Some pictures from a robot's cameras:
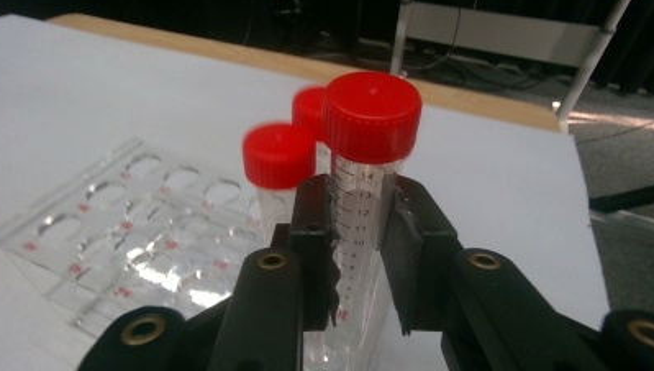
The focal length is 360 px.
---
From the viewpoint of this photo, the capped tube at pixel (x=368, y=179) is 7.2 centimetres away.
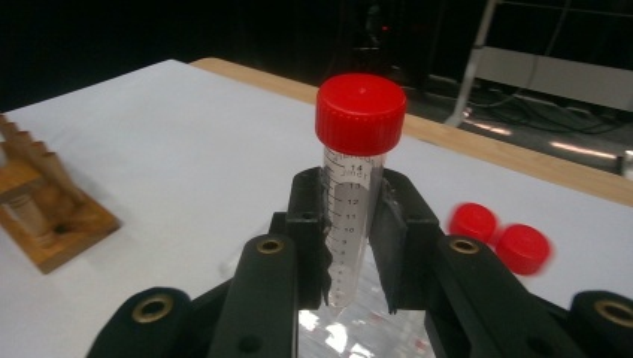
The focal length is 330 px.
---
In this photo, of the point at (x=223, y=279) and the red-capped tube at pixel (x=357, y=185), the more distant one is the point at (x=223, y=279).
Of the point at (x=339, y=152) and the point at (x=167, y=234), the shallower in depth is the point at (x=339, y=152).
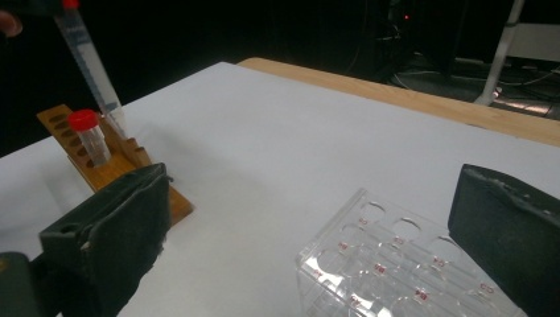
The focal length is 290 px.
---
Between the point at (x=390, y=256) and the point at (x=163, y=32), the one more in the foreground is the point at (x=390, y=256).
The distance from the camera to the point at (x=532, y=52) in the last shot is 131.2 centimetres.
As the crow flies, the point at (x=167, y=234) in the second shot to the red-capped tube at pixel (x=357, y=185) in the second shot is 28.0 centimetres.
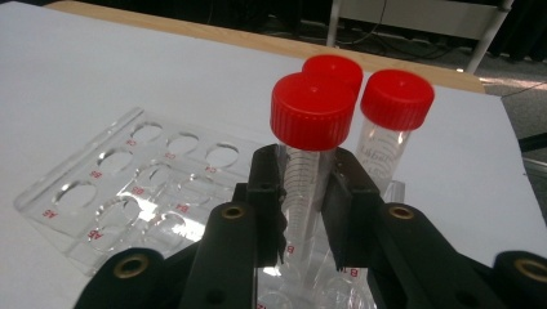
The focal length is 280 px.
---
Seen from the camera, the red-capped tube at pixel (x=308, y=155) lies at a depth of 6.8 centimetres.
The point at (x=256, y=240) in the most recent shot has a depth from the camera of 6.3 centimetres.
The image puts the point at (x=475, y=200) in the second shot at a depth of 34.4 centimetres.
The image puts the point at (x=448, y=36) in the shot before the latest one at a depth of 149.7 centimetres.
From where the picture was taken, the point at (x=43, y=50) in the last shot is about 38.0 centimetres away.
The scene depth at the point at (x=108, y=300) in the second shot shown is 25.4 centimetres.
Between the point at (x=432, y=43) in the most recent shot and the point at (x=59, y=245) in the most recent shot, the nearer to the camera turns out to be the point at (x=59, y=245) in the most recent shot.
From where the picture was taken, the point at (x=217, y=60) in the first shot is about 49.9 centimetres away.
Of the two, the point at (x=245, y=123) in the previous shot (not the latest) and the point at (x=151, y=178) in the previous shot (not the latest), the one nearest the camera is the point at (x=151, y=178) in the previous shot (not the latest).
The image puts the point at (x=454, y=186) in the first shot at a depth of 28.4 centimetres.
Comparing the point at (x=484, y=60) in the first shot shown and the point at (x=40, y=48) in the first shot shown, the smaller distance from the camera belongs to the point at (x=40, y=48) in the first shot shown.
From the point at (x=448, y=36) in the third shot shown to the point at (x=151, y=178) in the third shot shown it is 181.7 centimetres.
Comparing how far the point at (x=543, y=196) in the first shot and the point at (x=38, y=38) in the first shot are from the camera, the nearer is the point at (x=543, y=196) in the first shot.
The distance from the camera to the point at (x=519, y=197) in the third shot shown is 6.6 centimetres.
